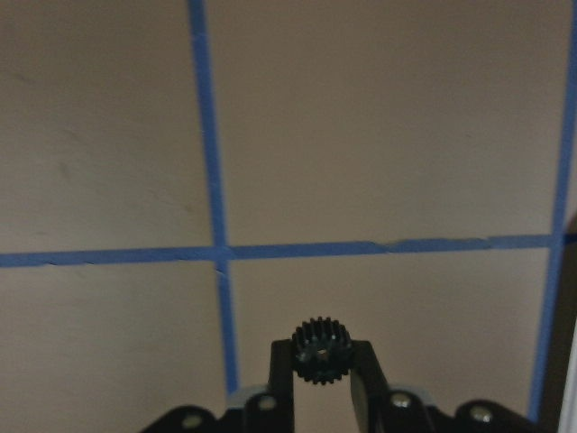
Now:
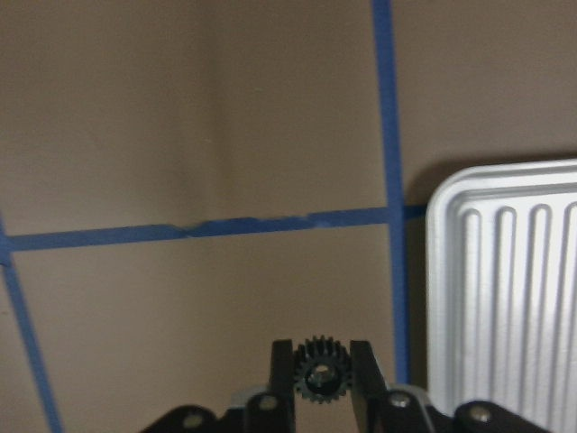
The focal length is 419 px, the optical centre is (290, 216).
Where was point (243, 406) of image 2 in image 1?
on the gripper
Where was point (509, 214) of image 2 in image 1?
out of view
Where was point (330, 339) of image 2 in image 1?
moved
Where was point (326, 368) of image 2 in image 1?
moved
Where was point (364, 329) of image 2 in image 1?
out of view
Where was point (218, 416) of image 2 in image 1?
on the gripper
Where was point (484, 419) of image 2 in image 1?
on the gripper
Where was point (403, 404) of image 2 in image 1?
on the gripper
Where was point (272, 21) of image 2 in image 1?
out of view
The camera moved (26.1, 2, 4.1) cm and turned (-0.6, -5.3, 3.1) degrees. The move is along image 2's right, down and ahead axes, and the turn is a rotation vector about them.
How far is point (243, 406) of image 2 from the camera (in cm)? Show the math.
Same point in image 1: it moves with the camera, so can't triangulate
Estimated depth: about 11.4 cm
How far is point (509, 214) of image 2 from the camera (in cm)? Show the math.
Same point in image 1: out of view, so can't triangulate
Estimated depth: about 24.5 cm
